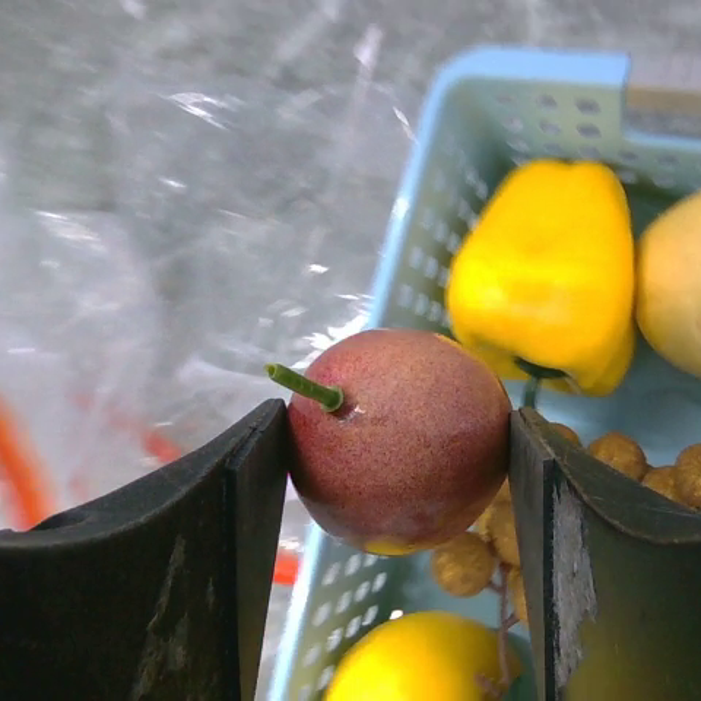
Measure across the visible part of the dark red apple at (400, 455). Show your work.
True size ≈ 5.0 cm
Endpoints: (397, 330), (403, 545)
Apparent size = √((403 − 397)² + (545 − 330)²) = 215 px
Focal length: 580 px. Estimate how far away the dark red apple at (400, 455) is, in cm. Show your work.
Distance = focal length × true size ÷ apparent size = 580 × 5.0 ÷ 215 = 13.5 cm
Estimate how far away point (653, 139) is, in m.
0.204
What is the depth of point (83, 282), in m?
0.352
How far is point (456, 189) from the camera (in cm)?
22.5
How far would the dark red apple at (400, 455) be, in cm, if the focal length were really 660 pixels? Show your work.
Distance = focal length × true size ÷ apparent size = 660 × 5.0 ÷ 215 = 15.3 cm
